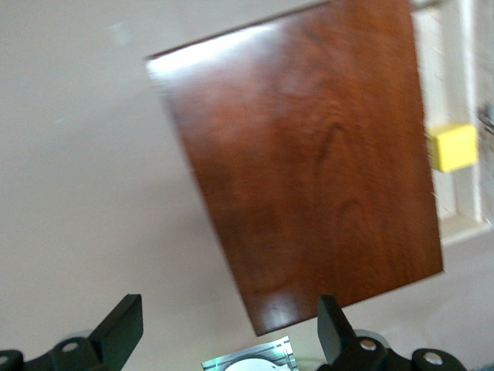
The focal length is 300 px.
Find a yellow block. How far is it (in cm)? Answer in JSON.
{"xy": [453, 150], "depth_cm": 37.8}
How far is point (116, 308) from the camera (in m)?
0.133
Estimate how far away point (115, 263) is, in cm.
55.0
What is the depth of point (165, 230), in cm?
54.2
